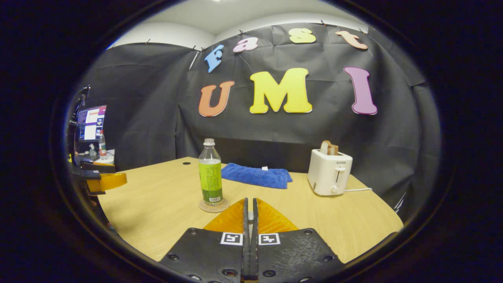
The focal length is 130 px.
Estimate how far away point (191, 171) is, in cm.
64.2
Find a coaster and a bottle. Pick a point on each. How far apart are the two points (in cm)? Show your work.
Coaster: pixel (208, 208), depth ≈ 30.7 cm
Bottle: pixel (210, 161), depth ≈ 29.3 cm
Offset in the image plane ≈ 14.9 cm
Depth offset = 30.7 - 29.3 = 1.4 cm
Straight-line distance = √(offset in the image plane² + depth offset²) = √(14.9² + 1.4²) = 15.0 cm
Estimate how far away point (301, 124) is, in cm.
61.7
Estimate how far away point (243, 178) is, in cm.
56.1
